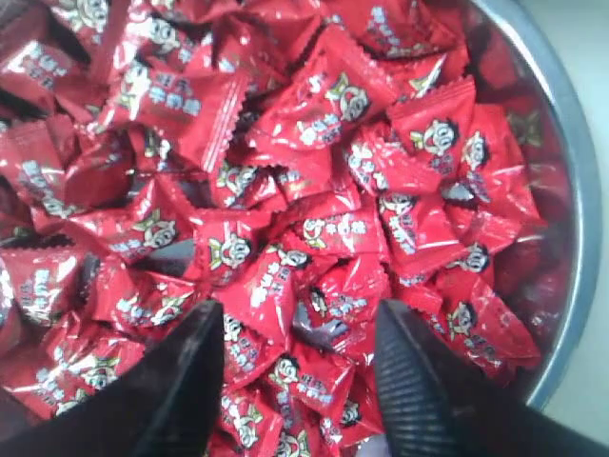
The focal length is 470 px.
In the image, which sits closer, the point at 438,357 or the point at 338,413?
the point at 438,357

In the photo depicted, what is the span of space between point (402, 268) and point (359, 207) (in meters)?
0.03

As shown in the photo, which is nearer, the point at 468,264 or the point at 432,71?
the point at 432,71

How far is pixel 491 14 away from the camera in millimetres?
127

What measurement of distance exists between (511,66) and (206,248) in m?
0.11

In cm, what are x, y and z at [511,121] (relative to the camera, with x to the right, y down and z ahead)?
(6.7, -2.8, 15.1)

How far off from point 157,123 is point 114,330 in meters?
0.08

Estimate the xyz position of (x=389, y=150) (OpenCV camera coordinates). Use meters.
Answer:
(0.027, -0.018, 0.147)

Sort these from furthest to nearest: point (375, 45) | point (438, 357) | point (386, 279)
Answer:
1. point (386, 279)
2. point (375, 45)
3. point (438, 357)

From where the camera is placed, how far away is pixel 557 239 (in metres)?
0.15

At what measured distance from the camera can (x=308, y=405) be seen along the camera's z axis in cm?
18.4

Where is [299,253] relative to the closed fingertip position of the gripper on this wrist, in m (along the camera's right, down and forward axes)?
(-0.001, -0.016, 0.043)

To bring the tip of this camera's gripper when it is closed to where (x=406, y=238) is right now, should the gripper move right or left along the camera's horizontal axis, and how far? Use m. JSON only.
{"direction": "right", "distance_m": 0.034}

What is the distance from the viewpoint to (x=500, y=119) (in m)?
0.14

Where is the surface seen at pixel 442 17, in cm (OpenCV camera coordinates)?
(4.0, -5.5, 13.6)

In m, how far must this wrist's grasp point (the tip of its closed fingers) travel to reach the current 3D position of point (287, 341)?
0.06

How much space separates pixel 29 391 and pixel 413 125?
16.8 cm

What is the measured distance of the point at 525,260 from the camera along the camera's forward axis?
0.548 feet

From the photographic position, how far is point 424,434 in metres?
0.08

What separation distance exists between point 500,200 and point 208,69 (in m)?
0.10

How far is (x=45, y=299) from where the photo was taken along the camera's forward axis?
6.56 inches

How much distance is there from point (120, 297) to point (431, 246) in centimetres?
10.8

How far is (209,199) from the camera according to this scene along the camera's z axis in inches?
6.15

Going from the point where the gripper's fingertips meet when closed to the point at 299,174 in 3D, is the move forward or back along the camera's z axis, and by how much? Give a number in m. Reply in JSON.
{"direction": "forward", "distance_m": 0.029}

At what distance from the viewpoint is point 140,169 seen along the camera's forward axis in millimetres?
153

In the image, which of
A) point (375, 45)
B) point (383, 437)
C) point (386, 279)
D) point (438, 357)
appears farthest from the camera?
point (383, 437)
